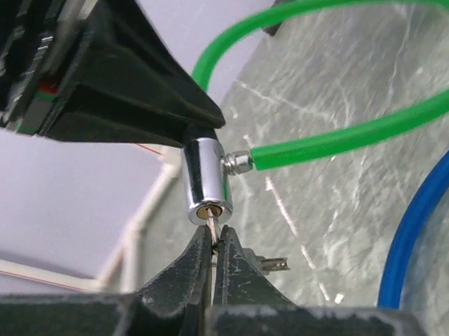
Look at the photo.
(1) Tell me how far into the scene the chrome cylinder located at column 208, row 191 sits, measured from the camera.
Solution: ~16.0 centimetres
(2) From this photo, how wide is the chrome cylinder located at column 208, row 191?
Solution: ~2.0 centimetres
